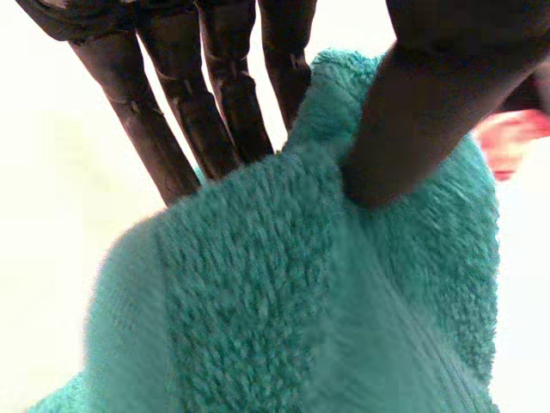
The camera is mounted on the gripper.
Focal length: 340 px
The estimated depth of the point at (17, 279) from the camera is 0.526 meters.
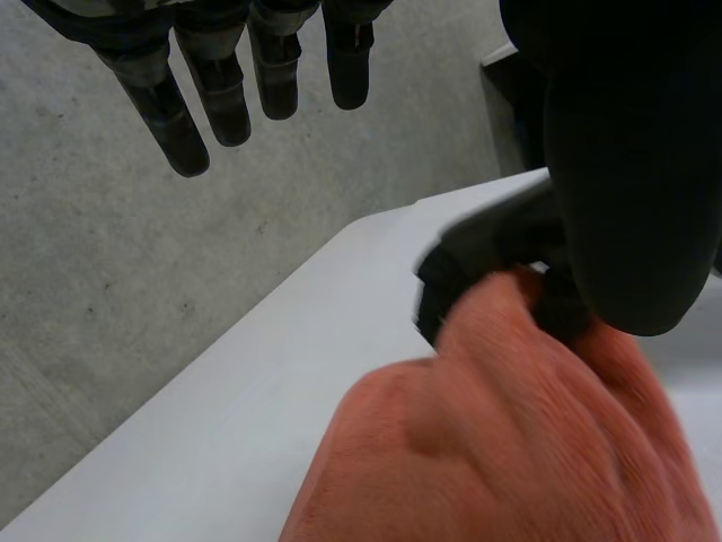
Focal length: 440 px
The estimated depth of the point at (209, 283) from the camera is 0.736 meters.
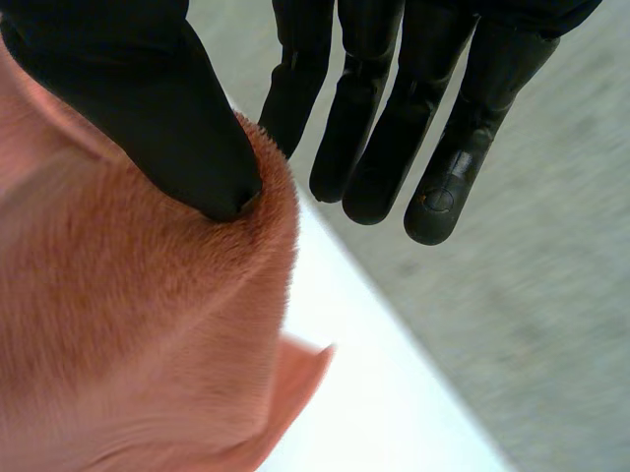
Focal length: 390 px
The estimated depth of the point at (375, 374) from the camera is 0.519 meters.
